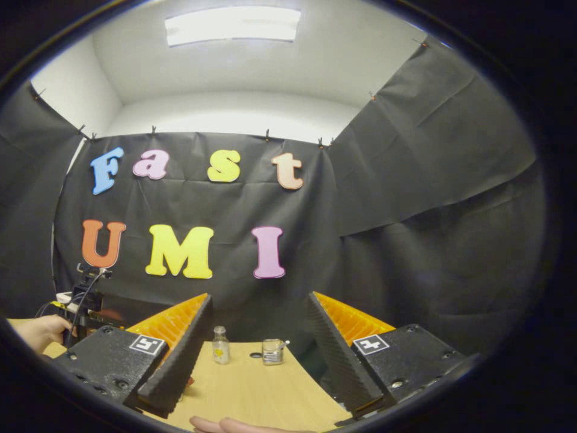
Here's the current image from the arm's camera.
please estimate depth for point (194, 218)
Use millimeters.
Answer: It's about 951 millimeters away.
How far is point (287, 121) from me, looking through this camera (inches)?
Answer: 72.5 inches, roughly.
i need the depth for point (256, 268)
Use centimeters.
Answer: That's 94.3 centimeters.
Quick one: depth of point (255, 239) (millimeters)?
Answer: Looks like 999 millimeters.
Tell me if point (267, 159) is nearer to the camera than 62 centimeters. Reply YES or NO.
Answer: NO
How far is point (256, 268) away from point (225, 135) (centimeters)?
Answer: 101.8 centimeters or so.
